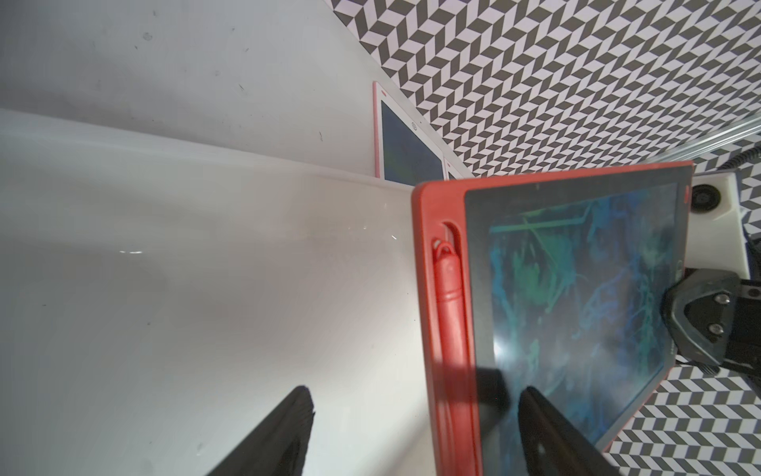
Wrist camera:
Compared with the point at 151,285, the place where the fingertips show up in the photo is lower.
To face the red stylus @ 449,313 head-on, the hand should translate 1.7cm to the right and 3.7cm up.
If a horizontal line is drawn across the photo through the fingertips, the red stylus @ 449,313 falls above it.
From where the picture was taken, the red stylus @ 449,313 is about 7.7cm away.
